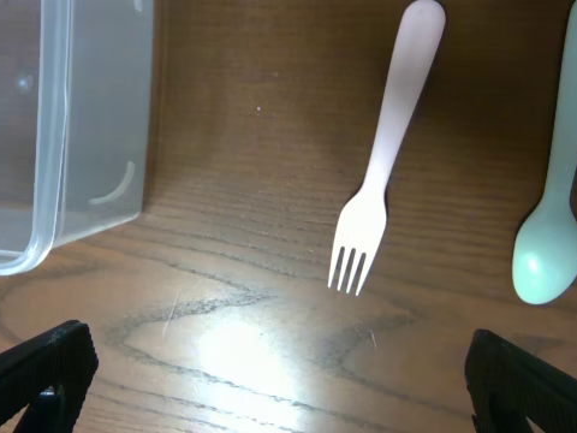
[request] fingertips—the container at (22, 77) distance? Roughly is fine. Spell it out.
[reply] two hundred forty-six millimetres
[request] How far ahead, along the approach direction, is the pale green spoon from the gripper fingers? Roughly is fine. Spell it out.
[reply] one hundred three millimetres
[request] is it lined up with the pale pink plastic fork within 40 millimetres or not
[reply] no
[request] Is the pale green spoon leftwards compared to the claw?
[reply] no
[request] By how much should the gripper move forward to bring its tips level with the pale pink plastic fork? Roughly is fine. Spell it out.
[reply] one hundred twenty-six millimetres
